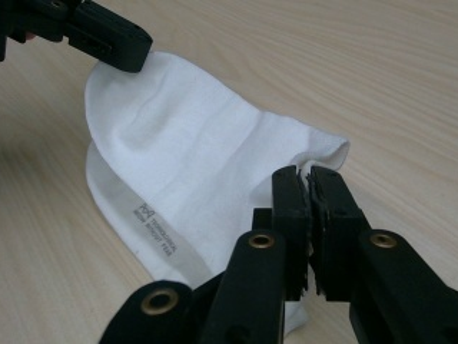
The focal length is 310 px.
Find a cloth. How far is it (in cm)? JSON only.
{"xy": [188, 149], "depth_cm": 17.4}
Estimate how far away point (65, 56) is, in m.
0.319
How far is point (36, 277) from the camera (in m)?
0.188
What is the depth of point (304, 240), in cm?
8.0
